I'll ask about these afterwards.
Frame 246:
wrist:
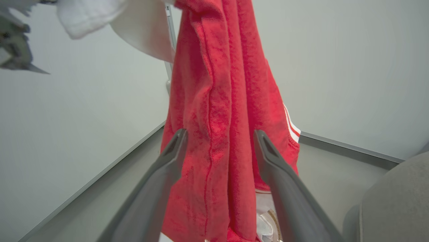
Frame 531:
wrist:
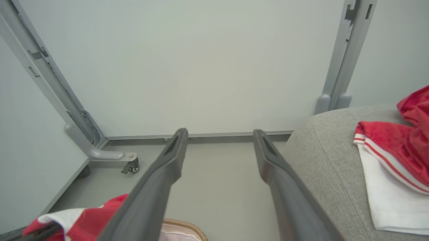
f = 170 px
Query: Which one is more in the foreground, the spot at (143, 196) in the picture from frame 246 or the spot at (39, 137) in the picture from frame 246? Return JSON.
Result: {"value": "spot at (143, 196) in the picture from frame 246"}
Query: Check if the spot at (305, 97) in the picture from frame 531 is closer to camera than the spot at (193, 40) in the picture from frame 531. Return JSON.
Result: {"value": false}
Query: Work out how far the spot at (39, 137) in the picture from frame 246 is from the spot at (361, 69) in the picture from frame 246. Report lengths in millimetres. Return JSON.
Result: {"value_mm": 872}
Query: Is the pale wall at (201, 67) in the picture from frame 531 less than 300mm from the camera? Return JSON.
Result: {"value": false}
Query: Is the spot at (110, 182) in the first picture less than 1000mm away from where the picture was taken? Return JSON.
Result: {"value": true}
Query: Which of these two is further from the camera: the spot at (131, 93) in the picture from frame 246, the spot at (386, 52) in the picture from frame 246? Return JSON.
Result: {"value": "spot at (131, 93) in the picture from frame 246"}
